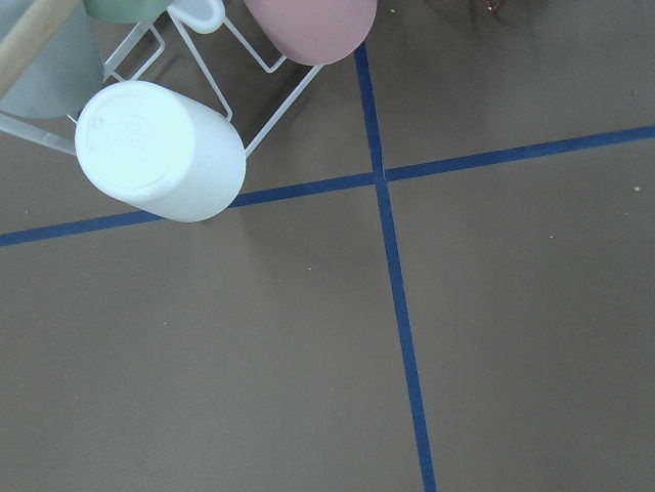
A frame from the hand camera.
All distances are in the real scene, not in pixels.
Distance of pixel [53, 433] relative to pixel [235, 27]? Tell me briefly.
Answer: The distance of pixel [235, 27] from pixel [53, 433] is about 364 millimetres.
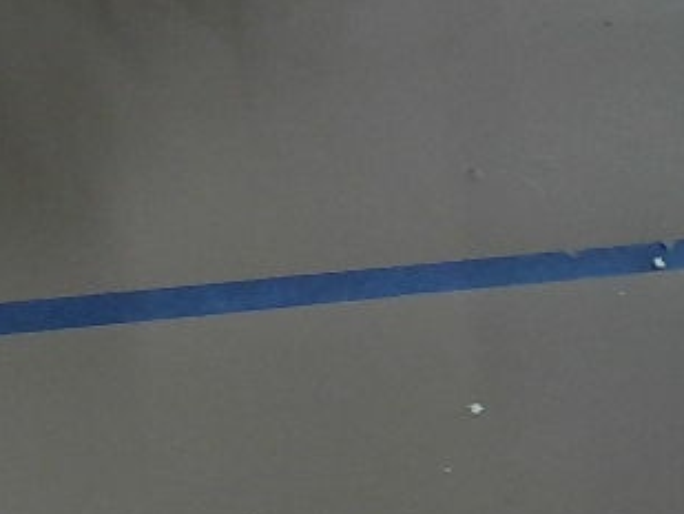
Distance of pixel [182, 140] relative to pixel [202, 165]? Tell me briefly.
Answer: The distance of pixel [202, 165] from pixel [182, 140] is about 10 millimetres.
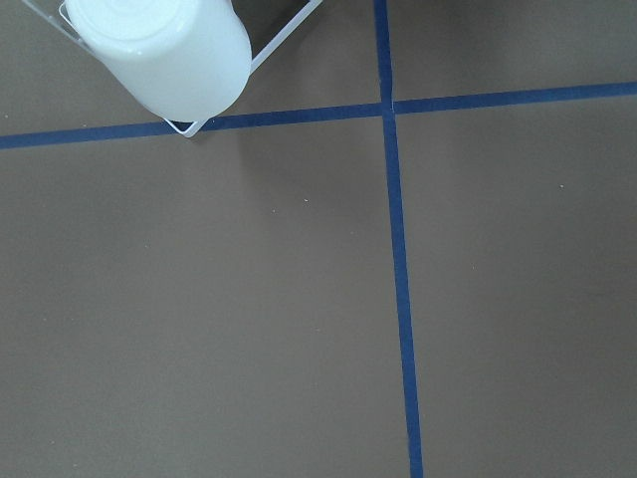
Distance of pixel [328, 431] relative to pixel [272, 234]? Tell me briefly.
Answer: The distance of pixel [272, 234] from pixel [328, 431] is about 158 millimetres.
